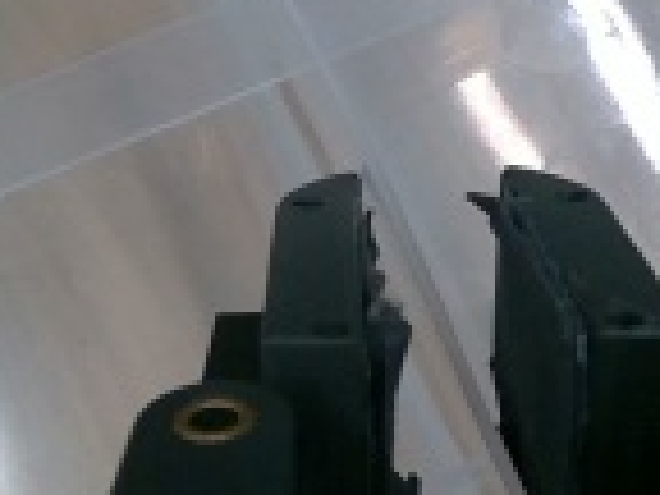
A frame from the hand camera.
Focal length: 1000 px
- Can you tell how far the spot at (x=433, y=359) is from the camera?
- ~29.1 cm
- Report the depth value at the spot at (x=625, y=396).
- ~7.6 cm
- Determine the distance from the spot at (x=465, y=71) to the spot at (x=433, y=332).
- ~9.1 cm
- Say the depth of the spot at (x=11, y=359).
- ~29.7 cm
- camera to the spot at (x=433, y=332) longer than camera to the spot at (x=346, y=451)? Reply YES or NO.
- YES
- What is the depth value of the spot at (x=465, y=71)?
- ~32.8 cm
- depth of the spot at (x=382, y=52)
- ~33.2 cm
